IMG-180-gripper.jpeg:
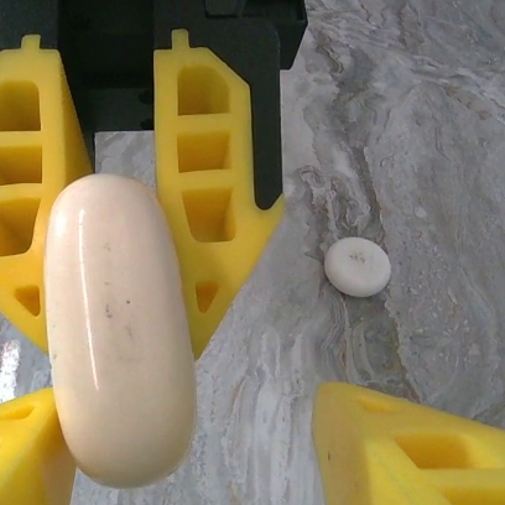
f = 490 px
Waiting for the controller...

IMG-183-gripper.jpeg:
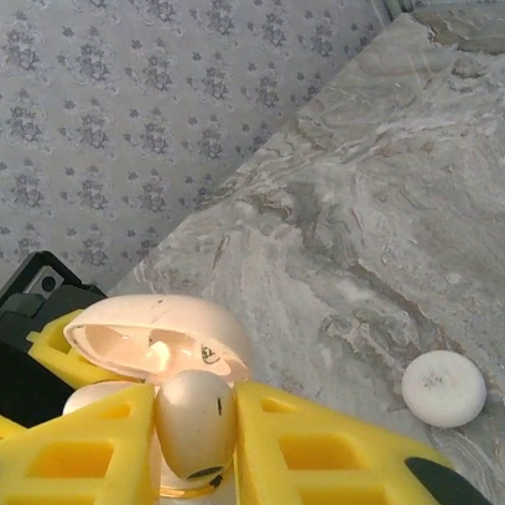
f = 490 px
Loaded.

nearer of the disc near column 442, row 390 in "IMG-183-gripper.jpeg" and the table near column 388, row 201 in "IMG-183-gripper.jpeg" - The disc.
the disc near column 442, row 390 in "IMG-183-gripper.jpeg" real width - 49 mm.
